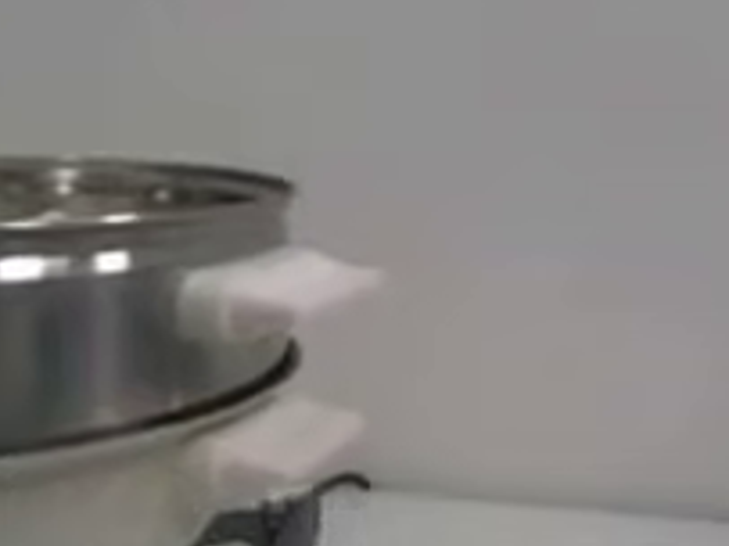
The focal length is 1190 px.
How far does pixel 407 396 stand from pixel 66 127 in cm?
29.0

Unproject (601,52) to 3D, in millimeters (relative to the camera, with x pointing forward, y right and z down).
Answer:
(696, 142, -131)

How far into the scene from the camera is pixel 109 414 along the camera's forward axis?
0.40 metres

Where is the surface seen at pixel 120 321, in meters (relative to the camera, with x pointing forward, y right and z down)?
(0.397, -0.078, 0.016)

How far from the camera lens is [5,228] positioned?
0.38 metres

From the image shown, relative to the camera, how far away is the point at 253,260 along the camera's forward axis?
1.406ft

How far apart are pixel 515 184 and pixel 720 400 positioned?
0.18 m

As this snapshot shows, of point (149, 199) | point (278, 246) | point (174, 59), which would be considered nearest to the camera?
point (278, 246)

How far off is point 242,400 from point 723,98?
379 millimetres

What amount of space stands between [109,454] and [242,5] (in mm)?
426

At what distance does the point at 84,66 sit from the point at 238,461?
0.45 metres

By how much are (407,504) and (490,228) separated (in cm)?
18.3

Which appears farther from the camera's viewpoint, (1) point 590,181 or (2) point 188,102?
(2) point 188,102

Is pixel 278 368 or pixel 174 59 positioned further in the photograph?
pixel 174 59

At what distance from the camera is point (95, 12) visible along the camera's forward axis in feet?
2.60

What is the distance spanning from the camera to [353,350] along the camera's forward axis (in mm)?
778

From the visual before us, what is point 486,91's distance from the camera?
0.72 m

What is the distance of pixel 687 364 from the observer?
71.6 centimetres

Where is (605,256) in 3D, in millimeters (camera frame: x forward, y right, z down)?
(718, 148, -10)

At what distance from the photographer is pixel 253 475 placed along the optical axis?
0.42 meters

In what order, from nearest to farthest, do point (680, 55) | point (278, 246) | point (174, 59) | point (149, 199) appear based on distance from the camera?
point (278, 246) < point (149, 199) < point (680, 55) < point (174, 59)

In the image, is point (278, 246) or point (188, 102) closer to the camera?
point (278, 246)

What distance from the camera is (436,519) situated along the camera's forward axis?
0.73m
